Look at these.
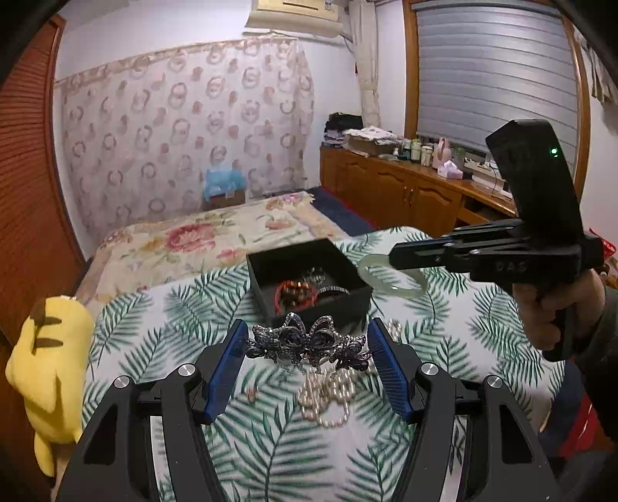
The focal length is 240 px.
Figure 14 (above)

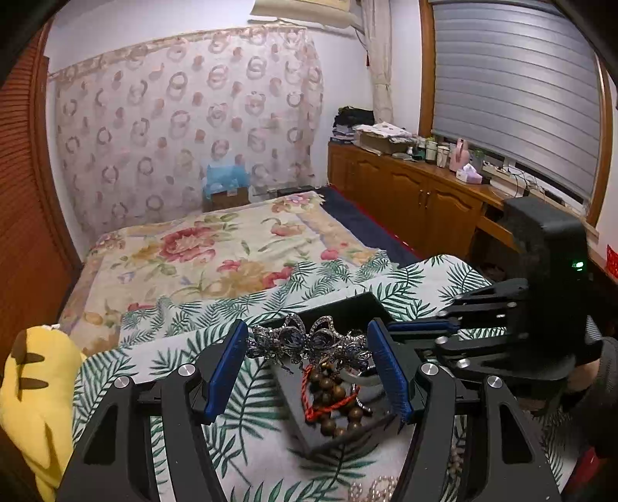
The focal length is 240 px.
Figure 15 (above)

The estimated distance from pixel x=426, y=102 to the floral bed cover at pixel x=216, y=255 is 6.2 feet.
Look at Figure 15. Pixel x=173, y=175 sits 5.2 feet from the camera.
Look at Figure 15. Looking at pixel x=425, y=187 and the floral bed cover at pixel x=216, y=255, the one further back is pixel x=425, y=187.
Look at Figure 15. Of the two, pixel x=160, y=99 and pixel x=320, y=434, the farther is pixel x=160, y=99.
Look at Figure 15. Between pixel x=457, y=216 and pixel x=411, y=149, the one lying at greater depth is pixel x=411, y=149.
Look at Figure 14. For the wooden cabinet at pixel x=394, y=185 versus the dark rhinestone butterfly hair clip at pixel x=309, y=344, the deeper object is the wooden cabinet.
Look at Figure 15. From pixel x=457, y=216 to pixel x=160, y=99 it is 7.1 feet.
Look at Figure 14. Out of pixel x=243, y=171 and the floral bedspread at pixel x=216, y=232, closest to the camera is the floral bedspread at pixel x=216, y=232.
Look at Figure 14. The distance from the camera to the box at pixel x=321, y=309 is 0.8 feet.
